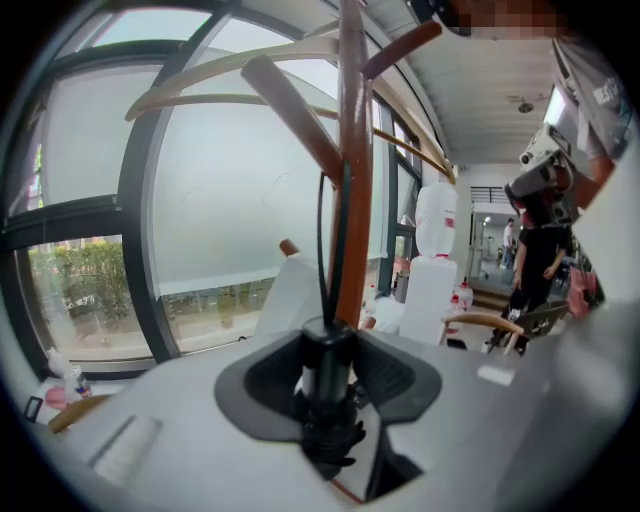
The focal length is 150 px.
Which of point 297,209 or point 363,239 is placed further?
point 297,209

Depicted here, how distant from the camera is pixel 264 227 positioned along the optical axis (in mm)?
699

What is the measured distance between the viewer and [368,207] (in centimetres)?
11.4

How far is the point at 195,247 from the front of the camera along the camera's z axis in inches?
20.35

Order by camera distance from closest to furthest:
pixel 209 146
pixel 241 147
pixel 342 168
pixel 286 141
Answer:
pixel 342 168
pixel 209 146
pixel 241 147
pixel 286 141

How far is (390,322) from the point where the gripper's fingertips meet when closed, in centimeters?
112.7

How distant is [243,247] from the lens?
0.650 meters

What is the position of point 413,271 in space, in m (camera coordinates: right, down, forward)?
(0.577, 0.089, 0.869)

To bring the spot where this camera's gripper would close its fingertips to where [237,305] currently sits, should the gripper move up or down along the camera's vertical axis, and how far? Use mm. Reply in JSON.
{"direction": "down", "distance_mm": 191}

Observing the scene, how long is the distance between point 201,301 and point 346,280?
755 mm

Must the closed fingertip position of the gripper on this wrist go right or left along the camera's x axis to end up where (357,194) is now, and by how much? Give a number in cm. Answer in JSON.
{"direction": "right", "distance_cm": 1.9}

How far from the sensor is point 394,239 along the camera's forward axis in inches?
53.44

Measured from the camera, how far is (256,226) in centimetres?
67.4

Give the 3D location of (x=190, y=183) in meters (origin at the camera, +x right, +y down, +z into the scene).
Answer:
(-0.532, -0.300, 0.461)

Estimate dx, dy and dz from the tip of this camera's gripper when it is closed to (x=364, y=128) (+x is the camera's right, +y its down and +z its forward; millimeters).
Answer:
(25, -154, -15)

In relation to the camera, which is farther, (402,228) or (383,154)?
(402,228)

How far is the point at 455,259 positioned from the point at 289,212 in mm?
2095

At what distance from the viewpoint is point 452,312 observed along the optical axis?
1057mm

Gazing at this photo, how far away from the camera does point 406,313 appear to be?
93.5 cm

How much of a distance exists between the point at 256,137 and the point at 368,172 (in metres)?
0.785

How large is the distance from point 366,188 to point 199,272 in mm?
709

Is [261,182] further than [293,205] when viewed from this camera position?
No

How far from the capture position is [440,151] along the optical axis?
0.166 metres

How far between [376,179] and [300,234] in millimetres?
904

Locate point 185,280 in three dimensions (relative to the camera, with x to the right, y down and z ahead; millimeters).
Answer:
(-568, 96, 500)

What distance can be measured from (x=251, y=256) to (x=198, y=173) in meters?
0.436

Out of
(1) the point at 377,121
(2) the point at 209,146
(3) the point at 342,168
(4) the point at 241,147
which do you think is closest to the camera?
(3) the point at 342,168
